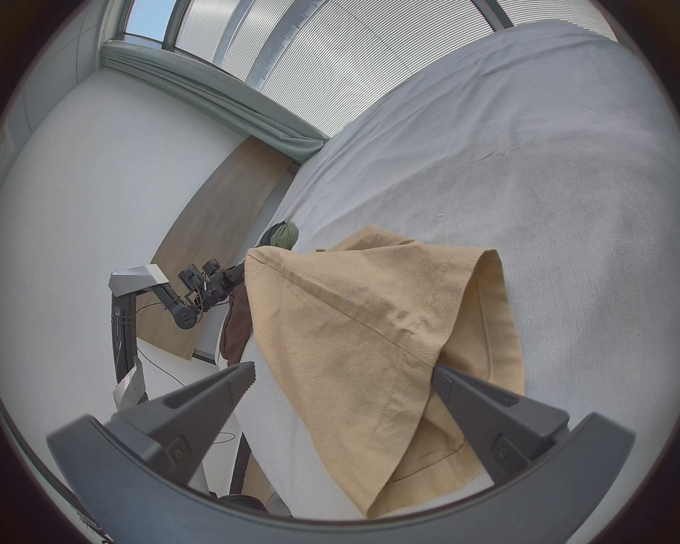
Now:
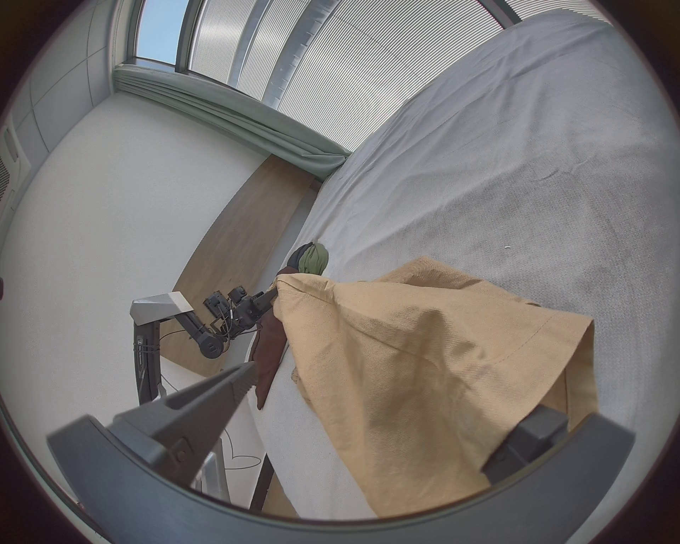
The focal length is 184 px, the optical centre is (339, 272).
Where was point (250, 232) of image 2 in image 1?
[225, 212]
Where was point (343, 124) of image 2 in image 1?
[324, 109]
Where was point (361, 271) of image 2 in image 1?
[324, 243]
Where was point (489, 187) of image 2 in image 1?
[434, 168]
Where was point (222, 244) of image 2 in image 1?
[197, 223]
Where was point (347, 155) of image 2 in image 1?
[326, 141]
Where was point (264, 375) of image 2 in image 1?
[235, 346]
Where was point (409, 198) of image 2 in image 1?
[370, 179]
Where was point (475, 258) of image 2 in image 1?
[412, 225]
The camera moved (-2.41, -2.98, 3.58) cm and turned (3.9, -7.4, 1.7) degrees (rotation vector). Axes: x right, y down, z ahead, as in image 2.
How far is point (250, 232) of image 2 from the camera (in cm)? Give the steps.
Match in image 1: (225, 212)
Lens distortion: too large to triangulate
Estimated depth: about 101.2 cm
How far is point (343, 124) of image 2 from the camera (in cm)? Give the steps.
Match in image 1: (324, 109)
Lens distortion: too large to triangulate
Estimated depth: about 98.0 cm
